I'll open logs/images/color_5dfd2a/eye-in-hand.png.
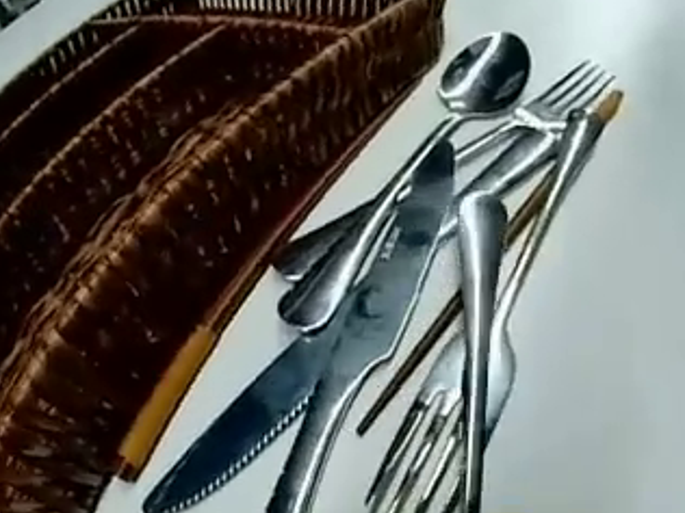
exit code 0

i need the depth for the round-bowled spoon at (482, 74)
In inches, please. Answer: 8.3 inches.
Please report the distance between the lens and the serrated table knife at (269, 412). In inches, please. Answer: 5.4 inches.
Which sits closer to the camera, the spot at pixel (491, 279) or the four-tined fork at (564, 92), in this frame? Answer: The spot at pixel (491, 279).
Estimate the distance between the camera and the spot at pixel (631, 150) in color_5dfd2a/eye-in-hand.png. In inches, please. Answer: 7.7 inches.
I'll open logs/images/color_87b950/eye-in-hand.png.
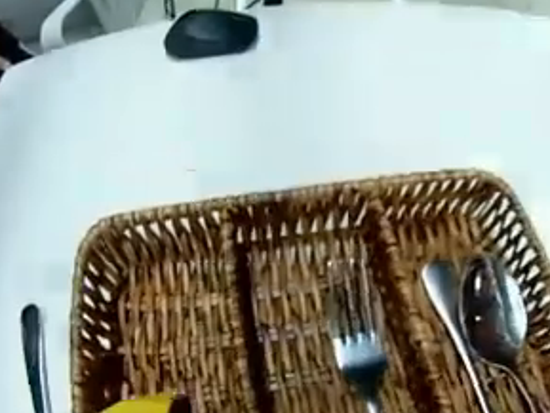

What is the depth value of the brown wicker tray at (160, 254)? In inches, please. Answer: 9.5 inches.
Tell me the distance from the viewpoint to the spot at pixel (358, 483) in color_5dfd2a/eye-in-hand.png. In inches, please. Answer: 4.8 inches.
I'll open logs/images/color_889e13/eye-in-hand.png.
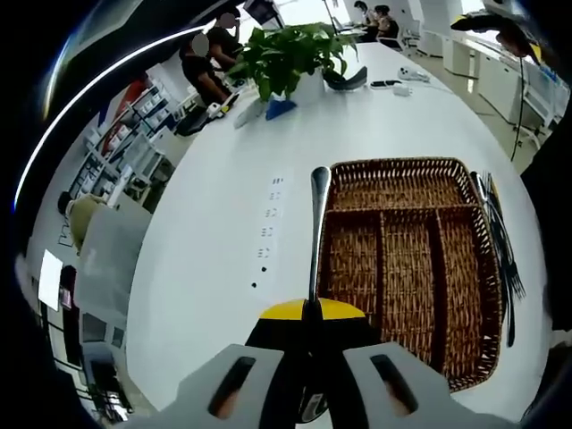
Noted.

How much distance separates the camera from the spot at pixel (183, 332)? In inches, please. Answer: 11.7 inches.
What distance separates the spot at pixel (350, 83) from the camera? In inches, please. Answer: 19.9 inches.
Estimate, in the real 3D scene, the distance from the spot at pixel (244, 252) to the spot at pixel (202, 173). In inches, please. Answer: 15.4 inches.
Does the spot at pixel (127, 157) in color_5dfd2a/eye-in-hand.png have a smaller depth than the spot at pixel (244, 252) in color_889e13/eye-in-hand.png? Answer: Yes.
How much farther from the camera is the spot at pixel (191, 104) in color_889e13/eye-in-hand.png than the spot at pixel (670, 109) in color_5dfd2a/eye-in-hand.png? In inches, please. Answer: 114.7 inches.
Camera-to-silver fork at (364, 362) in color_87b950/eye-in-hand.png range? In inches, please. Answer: 7.7 inches.
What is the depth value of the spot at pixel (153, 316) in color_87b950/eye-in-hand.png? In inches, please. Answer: 9.1 inches.
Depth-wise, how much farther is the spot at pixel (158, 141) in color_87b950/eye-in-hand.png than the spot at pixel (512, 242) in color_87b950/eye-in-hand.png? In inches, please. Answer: 4.8 inches.
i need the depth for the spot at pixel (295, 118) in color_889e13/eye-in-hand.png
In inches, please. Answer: 21.3 inches.
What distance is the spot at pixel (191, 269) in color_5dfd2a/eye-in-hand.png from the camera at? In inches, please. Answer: 5.8 inches.
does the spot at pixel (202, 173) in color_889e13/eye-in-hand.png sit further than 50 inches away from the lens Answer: No.
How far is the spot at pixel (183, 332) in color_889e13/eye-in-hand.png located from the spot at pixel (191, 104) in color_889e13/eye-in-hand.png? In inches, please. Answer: 182.7 inches.
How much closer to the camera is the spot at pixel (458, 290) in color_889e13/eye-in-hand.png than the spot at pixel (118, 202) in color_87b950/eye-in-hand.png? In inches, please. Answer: 4.2 inches.
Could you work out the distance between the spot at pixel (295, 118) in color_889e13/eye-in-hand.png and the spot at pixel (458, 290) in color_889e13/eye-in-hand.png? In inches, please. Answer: 23.8 inches.
